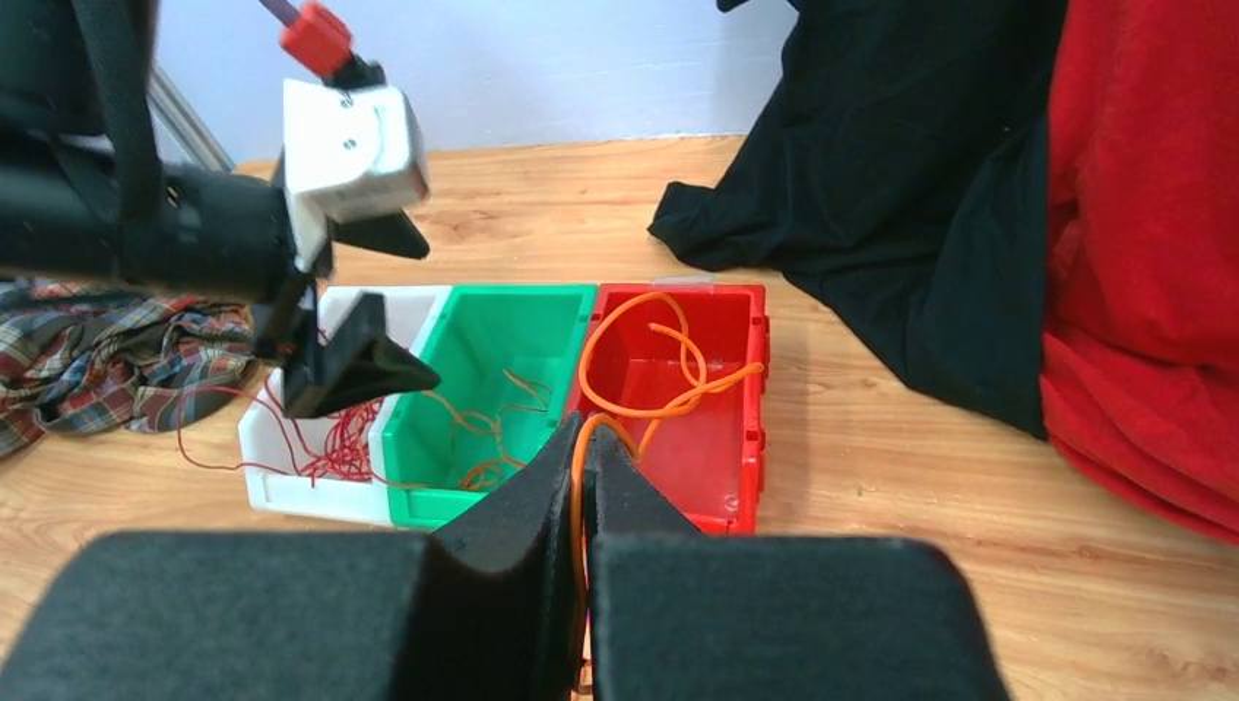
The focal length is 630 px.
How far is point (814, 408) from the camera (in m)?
0.451
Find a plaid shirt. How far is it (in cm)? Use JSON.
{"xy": [101, 364], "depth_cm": 57.0}
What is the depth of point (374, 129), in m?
0.228
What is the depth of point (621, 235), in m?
0.620
